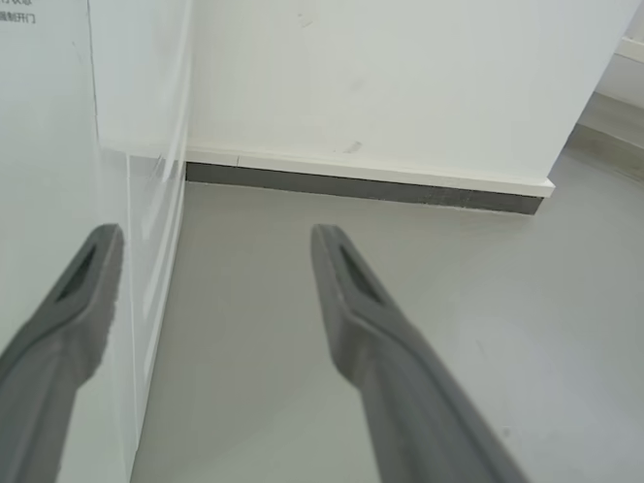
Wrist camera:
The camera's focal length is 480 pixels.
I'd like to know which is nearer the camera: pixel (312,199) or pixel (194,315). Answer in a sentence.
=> Pixel (194,315) is closest.
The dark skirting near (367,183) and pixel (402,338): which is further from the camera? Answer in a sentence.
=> The dark skirting near (367,183) is further.
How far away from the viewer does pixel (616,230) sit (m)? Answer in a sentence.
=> The camera is 1.076m from pixel (616,230).
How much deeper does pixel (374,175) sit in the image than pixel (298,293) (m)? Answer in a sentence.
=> It's 0.181m deeper.
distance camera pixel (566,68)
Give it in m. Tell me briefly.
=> Roughly 0.855m.
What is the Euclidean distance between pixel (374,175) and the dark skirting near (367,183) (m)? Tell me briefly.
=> Around 0.029m, point to point.
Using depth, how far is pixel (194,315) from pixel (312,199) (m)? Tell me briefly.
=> Looks like 0.373m.
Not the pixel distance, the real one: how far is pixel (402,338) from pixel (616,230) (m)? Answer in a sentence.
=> It comes to 1.136m.
